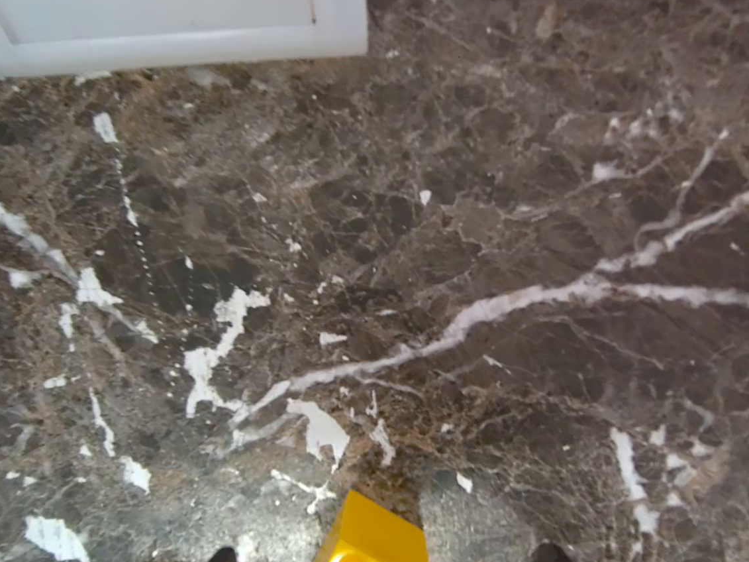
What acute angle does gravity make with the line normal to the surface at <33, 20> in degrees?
40
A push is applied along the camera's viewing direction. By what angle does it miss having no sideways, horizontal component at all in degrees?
4
